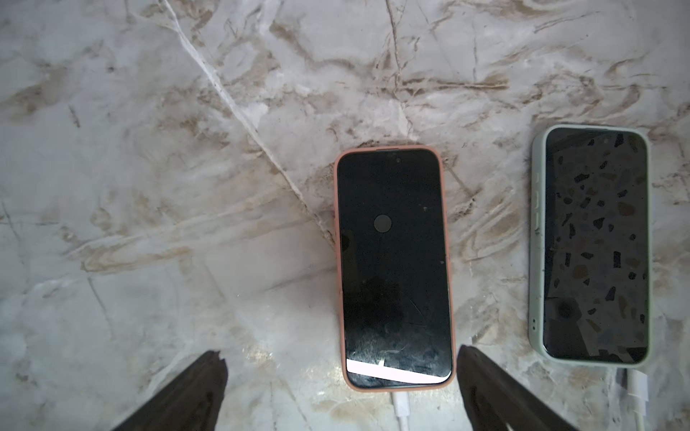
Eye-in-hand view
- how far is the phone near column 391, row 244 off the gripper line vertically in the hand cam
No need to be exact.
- 5 millimeters up
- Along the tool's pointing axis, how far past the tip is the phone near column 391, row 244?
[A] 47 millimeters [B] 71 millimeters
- B
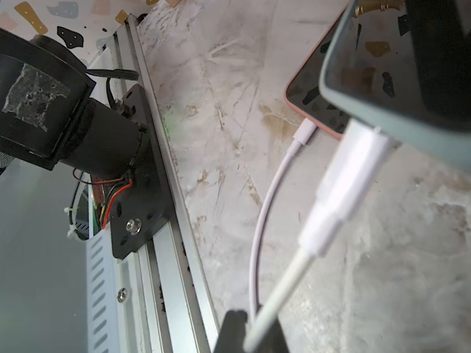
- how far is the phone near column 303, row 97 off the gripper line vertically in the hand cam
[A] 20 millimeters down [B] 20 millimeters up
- B
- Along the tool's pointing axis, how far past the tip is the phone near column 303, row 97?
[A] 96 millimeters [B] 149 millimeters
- B
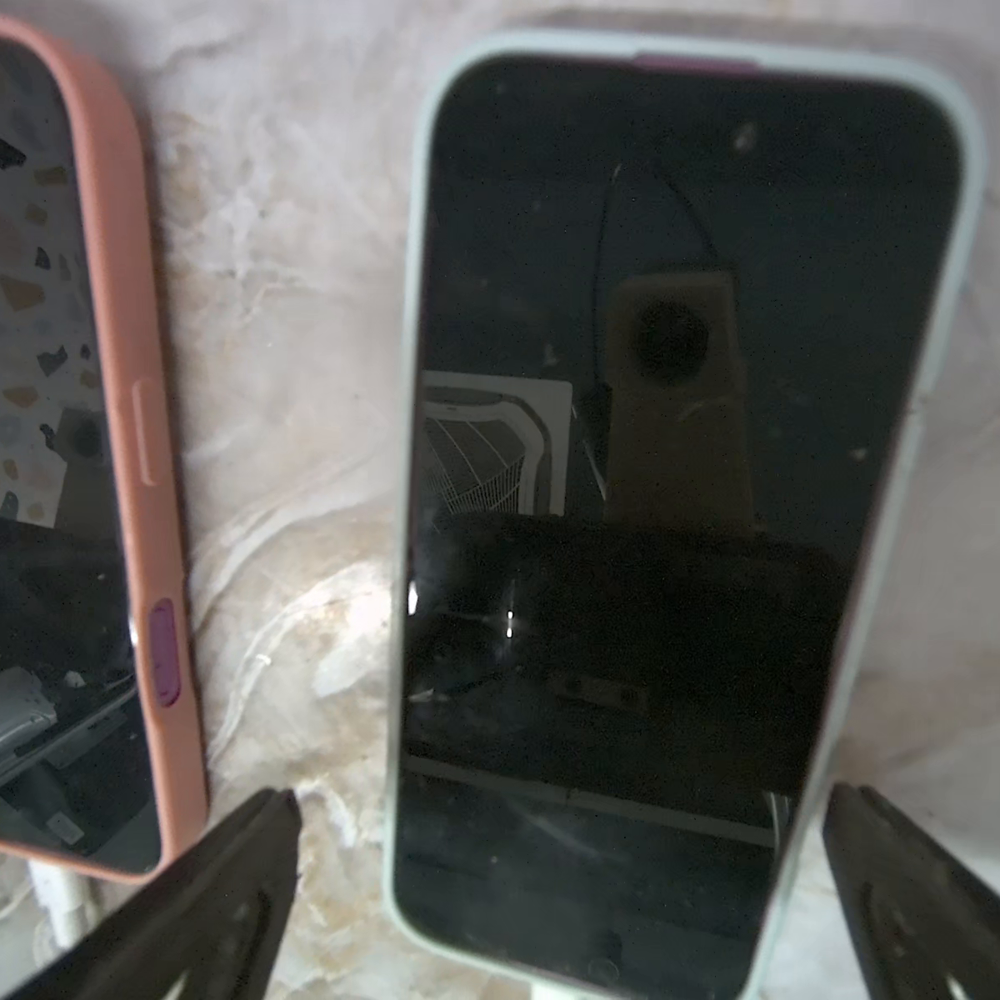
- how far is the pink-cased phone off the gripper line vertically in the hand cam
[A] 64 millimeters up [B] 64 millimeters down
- A
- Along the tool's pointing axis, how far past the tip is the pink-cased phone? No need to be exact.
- 27 millimeters
